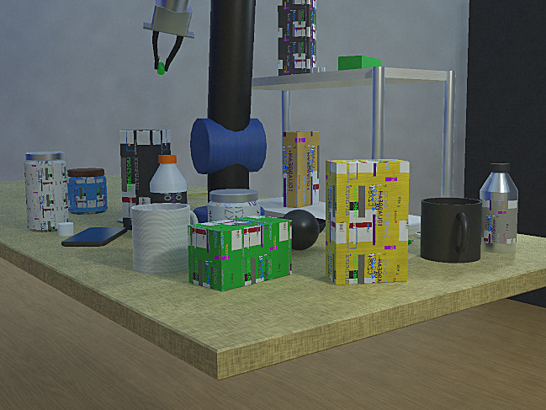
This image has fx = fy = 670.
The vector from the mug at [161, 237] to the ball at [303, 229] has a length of 23.9 centimetres.
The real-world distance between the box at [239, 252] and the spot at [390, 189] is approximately 20.9 centimetres.
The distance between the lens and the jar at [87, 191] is 150.9 centimetres.
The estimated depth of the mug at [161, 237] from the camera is 92.3 centimetres.
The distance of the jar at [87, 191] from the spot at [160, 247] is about 64.7 centimetres.
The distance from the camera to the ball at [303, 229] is 105.1 centimetres.
